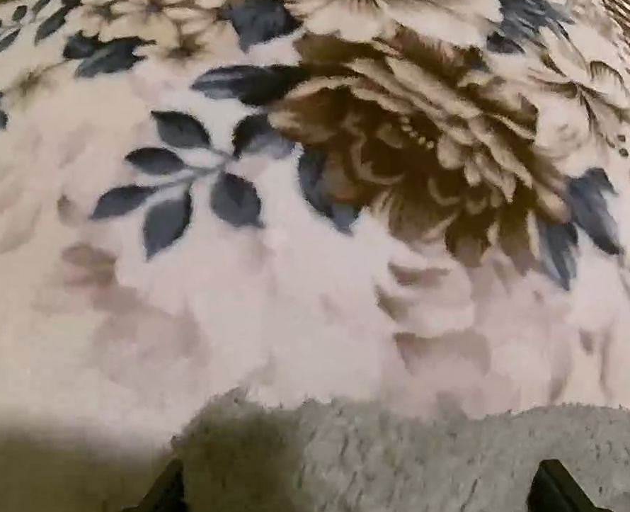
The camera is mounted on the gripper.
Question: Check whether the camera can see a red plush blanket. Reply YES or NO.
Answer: NO

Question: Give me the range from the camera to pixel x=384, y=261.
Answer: It's 180 millimetres away.

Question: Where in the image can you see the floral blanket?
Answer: x=287, y=178

